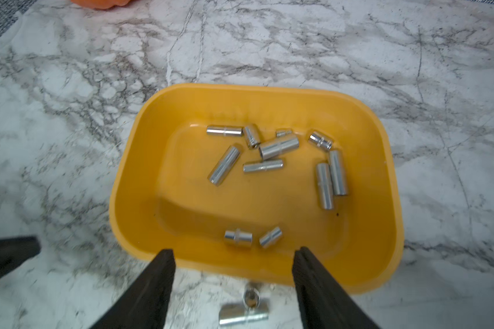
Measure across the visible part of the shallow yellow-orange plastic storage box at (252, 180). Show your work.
True size ≈ 24.4 cm
Opposite edges: (120, 163), (399, 199)
Size in the image = √((399 − 120)² + (199 − 163)²) = 281 px
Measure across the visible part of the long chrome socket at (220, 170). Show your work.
True size ≈ 5.0 cm
Opposite edges: (212, 183), (237, 147)
Size in the image = √((237 − 212)² + (183 − 147)²) = 44 px
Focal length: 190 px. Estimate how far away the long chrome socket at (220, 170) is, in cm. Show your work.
Depth = focal length × true size / size in the image = 190 × 5.0 / 44 = 21.6 cm
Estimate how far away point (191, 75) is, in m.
0.307
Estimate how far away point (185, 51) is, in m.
0.326
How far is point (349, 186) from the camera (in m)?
0.215
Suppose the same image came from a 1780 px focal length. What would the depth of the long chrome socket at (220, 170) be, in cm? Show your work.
Depth = focal length × true size / size in the image = 1780 × 5.0 / 44 = 202.3 cm
